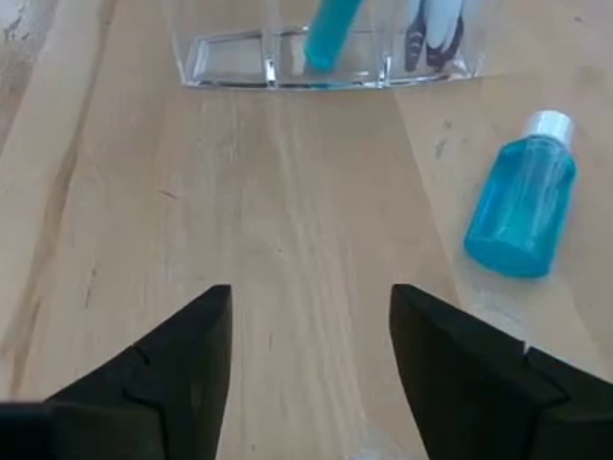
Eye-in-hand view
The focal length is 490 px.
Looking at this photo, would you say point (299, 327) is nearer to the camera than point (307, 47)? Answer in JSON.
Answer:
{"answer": true}
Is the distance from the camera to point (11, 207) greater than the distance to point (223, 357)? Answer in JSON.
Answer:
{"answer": true}
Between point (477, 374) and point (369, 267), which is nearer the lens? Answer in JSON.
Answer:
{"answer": "point (477, 374)"}
